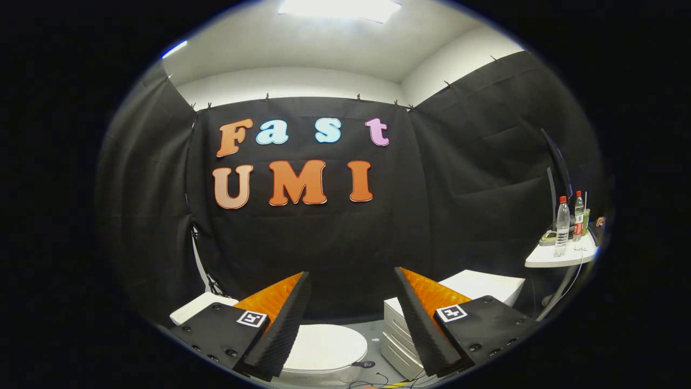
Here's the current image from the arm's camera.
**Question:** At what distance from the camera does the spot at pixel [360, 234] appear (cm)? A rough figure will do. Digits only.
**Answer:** 118

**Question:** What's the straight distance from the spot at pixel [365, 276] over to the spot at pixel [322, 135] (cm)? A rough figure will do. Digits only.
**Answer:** 123

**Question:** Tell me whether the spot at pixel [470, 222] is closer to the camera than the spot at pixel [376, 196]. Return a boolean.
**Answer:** true

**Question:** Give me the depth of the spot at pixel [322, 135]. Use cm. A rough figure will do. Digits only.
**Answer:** 121

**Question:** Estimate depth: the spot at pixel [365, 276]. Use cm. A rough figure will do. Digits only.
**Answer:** 118

